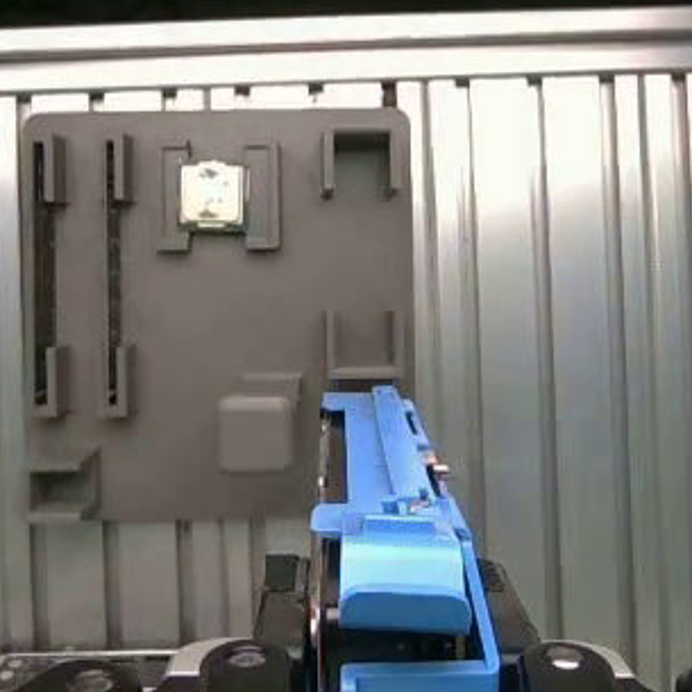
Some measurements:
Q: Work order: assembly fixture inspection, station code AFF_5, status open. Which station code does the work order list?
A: AFF_5
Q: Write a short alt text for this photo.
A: A gripper holds a blue part over a grey board that sits on a ribbed metal surface.
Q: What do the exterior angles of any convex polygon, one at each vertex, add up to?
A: 360 degrees
Q: Between the grey fixture plate at pixel x=137, y=445 and the small square chip at pixel x=214, y=196, how far is it? A rough figure will do. Tell me briefly.
A: Close to 14 cm.
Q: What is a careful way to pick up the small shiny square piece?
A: Gently, by its edges
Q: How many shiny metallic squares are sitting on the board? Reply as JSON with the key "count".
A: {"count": 1}
